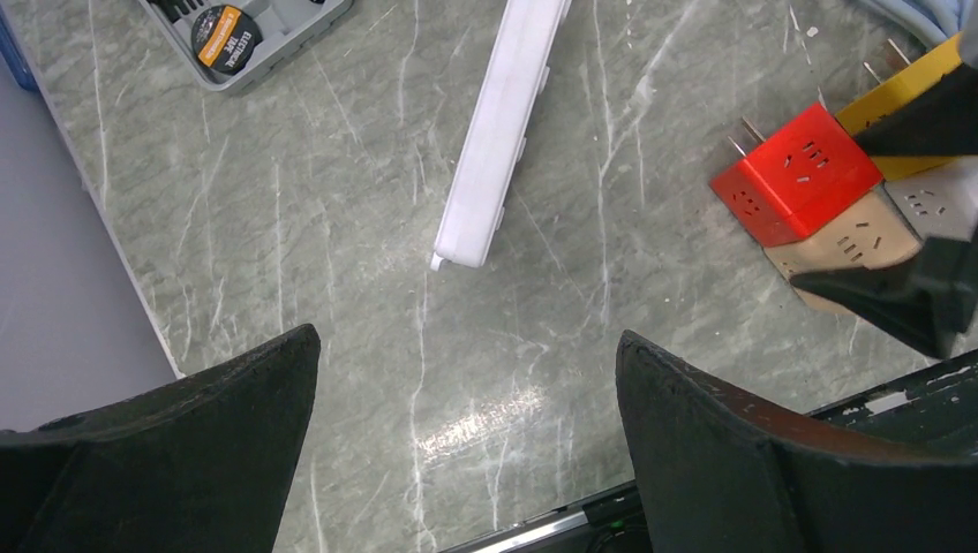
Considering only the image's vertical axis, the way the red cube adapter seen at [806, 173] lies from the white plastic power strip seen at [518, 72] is down.
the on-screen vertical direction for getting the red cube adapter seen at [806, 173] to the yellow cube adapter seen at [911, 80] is up
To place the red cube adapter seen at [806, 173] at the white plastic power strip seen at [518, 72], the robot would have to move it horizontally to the left in the image.
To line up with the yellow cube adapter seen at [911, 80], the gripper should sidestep right.
